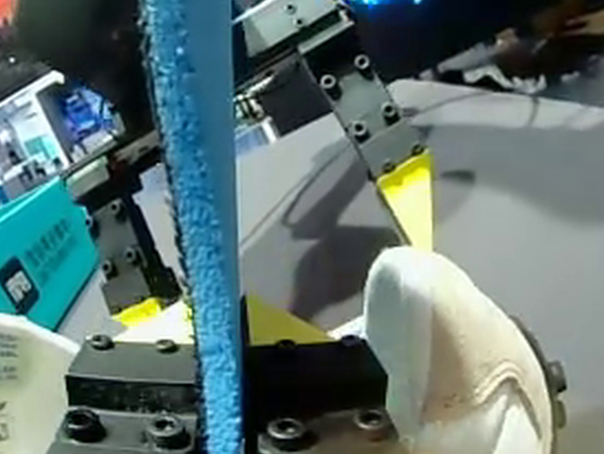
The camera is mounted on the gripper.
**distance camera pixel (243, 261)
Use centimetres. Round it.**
Looks like 47 cm.

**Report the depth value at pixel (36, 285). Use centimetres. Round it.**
It's about 47 cm away.

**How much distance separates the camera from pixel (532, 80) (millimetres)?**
Maybe 2748 mm.

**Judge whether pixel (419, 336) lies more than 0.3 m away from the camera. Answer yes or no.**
No

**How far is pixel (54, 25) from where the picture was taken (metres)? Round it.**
Close to 0.12 m.

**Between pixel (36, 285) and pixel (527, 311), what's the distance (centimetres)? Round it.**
roughly 48 cm

